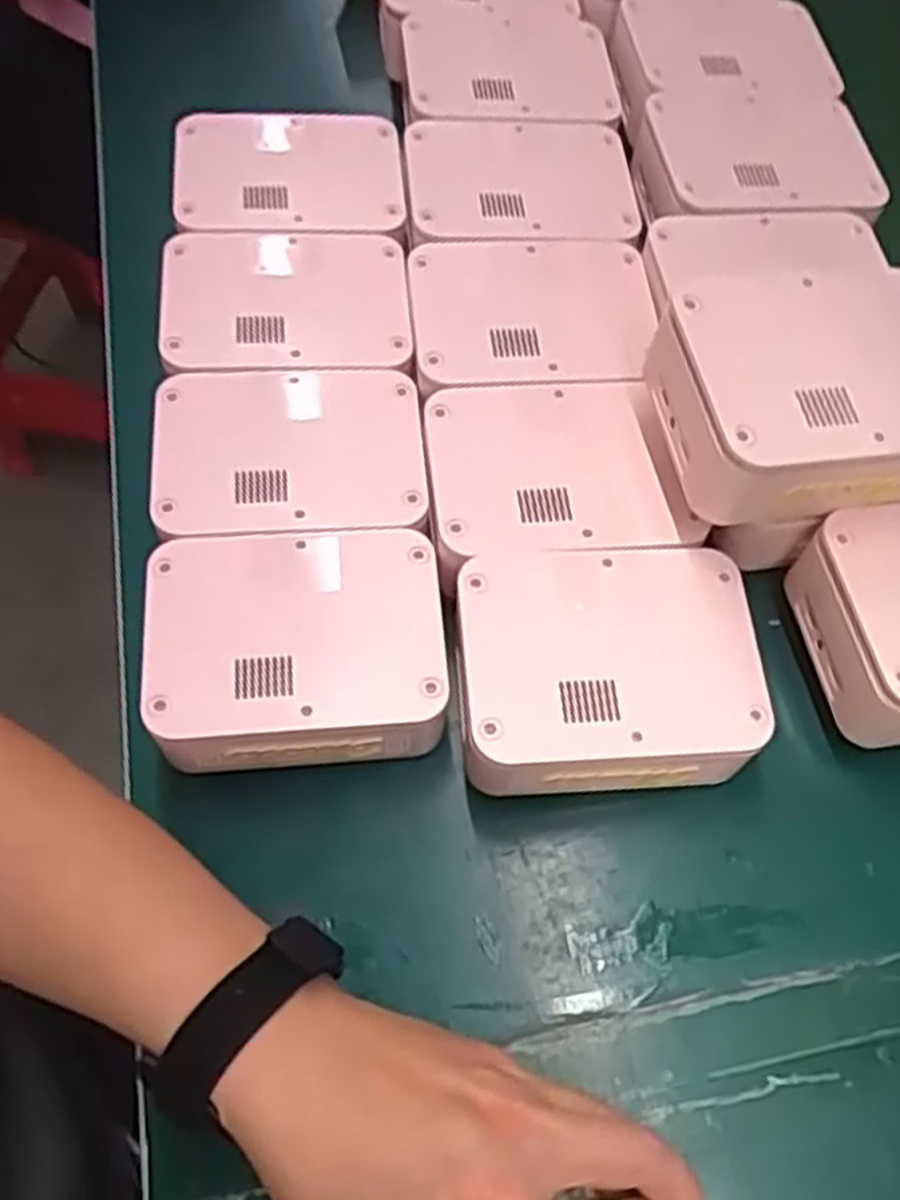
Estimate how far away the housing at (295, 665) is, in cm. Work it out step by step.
Edges: (141, 652), (447, 652)
True span ≈ 13.9 cm
Span in the image = 447 - 141 = 306 px
Focal length ≈ 940 px
Depth = focal length × true span / span in the image = 940 × 13.9 / 306 = 42.7 cm
